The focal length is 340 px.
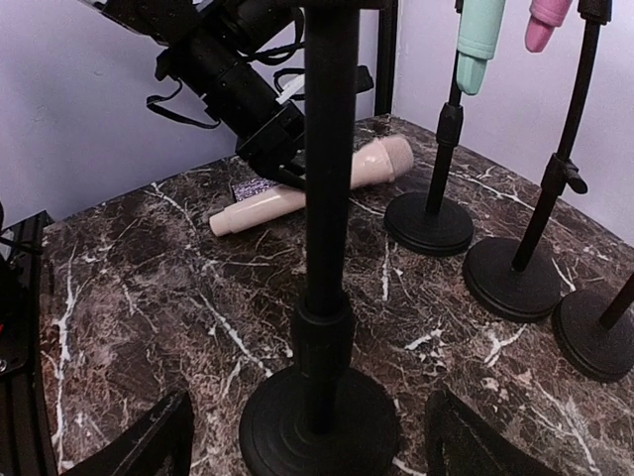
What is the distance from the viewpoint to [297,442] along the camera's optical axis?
193 mm

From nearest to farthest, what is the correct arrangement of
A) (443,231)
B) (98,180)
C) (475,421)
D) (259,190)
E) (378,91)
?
(475,421), (443,231), (259,190), (98,180), (378,91)

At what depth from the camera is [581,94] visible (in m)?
0.181

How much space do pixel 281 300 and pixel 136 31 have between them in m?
0.264

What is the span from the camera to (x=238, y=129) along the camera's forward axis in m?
0.296

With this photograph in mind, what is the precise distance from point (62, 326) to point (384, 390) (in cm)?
30.9

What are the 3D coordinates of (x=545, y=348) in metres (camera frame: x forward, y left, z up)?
(0.249, -0.219, -0.101)

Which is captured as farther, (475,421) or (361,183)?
(361,183)

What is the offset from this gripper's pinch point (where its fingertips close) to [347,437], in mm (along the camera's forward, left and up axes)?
(103, -26, -79)

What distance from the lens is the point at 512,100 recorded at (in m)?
0.475

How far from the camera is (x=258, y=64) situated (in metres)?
0.531

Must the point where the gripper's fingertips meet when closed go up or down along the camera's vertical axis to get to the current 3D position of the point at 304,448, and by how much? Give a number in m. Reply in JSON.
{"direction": "down", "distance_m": 0.083}

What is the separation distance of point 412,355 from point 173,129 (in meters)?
0.480

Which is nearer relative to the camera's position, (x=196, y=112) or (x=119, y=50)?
(x=119, y=50)

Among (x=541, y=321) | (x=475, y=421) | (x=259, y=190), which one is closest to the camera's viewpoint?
(x=475, y=421)

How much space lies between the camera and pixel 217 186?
469 mm

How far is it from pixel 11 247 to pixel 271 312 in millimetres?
391

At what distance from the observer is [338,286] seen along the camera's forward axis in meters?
0.104

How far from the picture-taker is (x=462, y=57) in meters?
0.227

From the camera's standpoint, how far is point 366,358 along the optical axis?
26.0 centimetres

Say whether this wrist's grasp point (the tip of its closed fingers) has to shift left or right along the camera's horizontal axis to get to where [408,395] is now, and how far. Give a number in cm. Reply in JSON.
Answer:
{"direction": "right", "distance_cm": 7.6}

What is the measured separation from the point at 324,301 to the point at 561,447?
0.248 meters

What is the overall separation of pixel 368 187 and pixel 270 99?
8.31 inches

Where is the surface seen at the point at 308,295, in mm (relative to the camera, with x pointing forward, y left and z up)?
(108, 0, -18)

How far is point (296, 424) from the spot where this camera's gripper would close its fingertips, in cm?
13.1

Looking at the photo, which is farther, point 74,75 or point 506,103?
point 506,103

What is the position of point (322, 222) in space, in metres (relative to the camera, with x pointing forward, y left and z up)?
(0.088, -0.004, 0.004)
